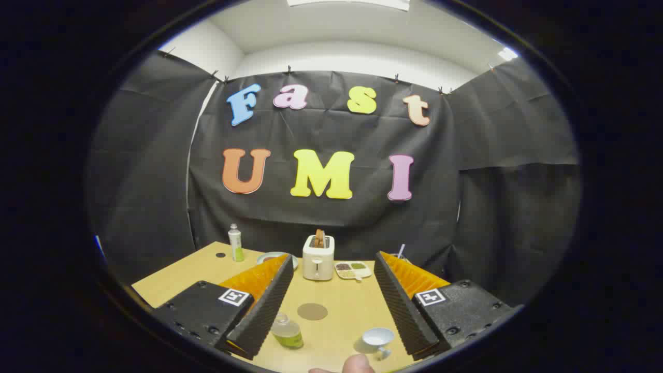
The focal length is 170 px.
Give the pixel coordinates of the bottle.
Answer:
(287,331)

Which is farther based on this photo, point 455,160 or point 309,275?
point 455,160

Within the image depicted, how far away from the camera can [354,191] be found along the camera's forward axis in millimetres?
904

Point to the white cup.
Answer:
(377, 339)

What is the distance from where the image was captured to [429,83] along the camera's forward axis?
90.0cm

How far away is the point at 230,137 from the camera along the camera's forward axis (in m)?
0.847

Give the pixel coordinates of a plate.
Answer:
(263, 259)

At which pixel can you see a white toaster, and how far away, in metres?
(318, 263), 0.550 metres

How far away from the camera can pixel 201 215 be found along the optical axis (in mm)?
808

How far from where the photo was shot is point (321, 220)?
0.883m

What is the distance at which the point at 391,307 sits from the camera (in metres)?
0.079

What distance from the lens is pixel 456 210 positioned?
2.875ft

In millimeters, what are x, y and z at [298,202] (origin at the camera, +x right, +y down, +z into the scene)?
(-203, 76, 883)

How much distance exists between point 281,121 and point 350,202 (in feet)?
2.233

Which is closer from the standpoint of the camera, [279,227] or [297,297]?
[297,297]

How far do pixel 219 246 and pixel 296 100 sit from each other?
1.091 m

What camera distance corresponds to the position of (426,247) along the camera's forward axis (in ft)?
2.906

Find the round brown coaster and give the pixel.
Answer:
[312,311]

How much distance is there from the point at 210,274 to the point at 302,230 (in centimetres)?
56.7

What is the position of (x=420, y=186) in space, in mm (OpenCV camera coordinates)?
(515, -23, 933)

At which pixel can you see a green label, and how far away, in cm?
(235, 243), 62.0 cm

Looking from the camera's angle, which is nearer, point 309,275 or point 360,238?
point 309,275

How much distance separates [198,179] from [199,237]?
455 millimetres
